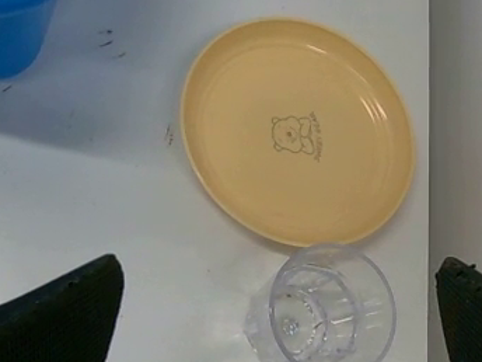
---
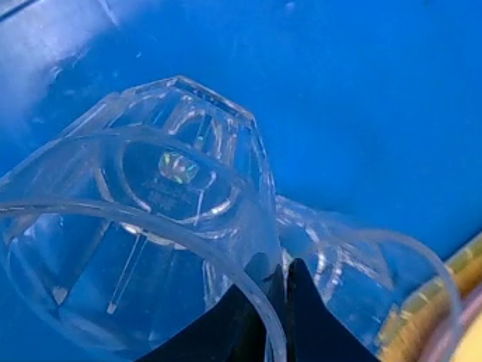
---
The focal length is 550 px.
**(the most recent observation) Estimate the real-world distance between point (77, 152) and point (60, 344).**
~8.4 cm

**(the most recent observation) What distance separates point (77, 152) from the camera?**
~23.1 cm

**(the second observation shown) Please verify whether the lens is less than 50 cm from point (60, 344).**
Yes

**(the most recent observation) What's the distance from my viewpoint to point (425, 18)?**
~26.5 cm

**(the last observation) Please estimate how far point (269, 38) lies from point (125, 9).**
~6.2 cm

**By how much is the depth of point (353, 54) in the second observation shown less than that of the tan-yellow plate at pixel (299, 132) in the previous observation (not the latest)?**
19.8 cm

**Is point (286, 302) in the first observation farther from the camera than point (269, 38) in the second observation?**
Yes

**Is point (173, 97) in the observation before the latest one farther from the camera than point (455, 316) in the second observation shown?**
Yes

